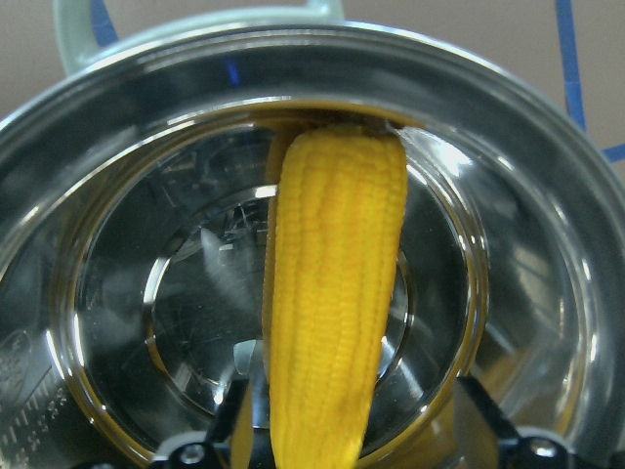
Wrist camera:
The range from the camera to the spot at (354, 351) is 0.163 meters.
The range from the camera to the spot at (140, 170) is 0.191 meters.
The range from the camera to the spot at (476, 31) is 0.246 meters.
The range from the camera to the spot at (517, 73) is 0.256 meters.
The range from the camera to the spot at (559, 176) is 0.135 meters.
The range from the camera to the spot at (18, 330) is 0.163 meters.
